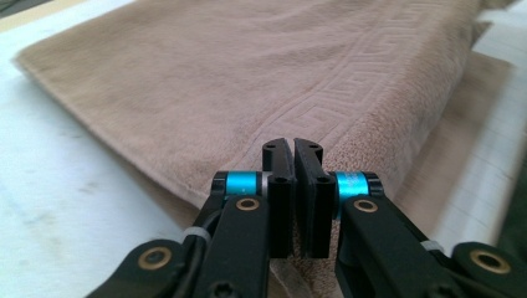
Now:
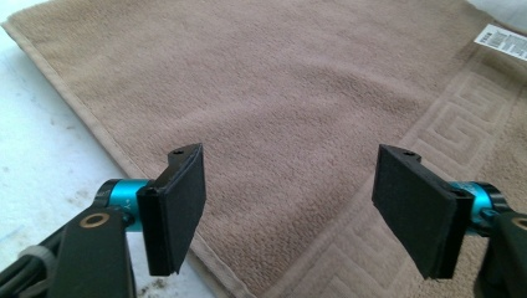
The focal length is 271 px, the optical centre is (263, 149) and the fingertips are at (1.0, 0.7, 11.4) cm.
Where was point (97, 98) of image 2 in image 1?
[93, 107]
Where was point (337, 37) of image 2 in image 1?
[283, 33]
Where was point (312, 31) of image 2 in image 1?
[263, 35]
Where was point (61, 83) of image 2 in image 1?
[64, 98]
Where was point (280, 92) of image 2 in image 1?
[234, 80]
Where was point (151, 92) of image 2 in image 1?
[135, 100]
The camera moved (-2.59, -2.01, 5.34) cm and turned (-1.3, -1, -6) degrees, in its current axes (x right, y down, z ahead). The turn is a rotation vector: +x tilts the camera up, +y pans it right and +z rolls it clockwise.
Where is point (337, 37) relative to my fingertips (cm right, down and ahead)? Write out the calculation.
In image 1: (283, 33)
Lens distortion: small
With the camera's turn undone = (283, 33) rotated by (1.3, 1, 6) degrees = (300, 28)
Shift in x = 300 - 337 = -37 px
Pixels from centre = 300 - 263 = 37 px
Depth = (focal length * move right - pixels from centre * move ahead) / shift = (271 * (-2.59) - 37 * 5.34) / (-37) = (-701.89 - 197.58) / (-37) = -899.47 / (-37) = 24.3 cm
Right of the camera = (x - centre x) * depth / focal length = (337 - 263) * 24.3 / 271 = 6.6 cm
Down from the camera = (y - centre y) * depth / focal length = (37 - 149) * 24.3 / 271 = -10.0 cm
From the fingertips = (right, down, depth) - fingertips = (6.6, -10.0, 24.3) - (1.0, 0.7, 11.4) = (5.6, -10.7, 12.9) cm
Between the fingers? no
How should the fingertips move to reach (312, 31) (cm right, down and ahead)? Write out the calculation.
In image 1: (263, 35)
Lens distortion: small
With the camera's turn undone = (263, 35) rotated by (1.3, 1, 6) degrees = (280, 29)
Shift in x = 280 - 312 = -32 px
Pixels from centre = 280 - 263 = 17 px
Depth = (focal length * move right - pixels from centre * move ahead) / shift = (271 * (-2.59) - 17 * 5.34) / (-32) = (-701.89 - 90.78) / (-32) = -792.67 / (-32) = 24.8 cm
Right of the camera = (x - centre x) * depth / focal length = (312 - 263) * 24.8 / 271 = 4.5 cm
Down from the camera = (y - centre y) * depth / focal length = (31 - 149) * 24.8 / 271 = -10.8 cm
From the fingertips = (right, down, depth) - fingertips = (4.5, -10.8, 24.8) - (1.0, 0.7, 11.4) = (3.5, -11.5, 13.4) cm
Between the fingers? no
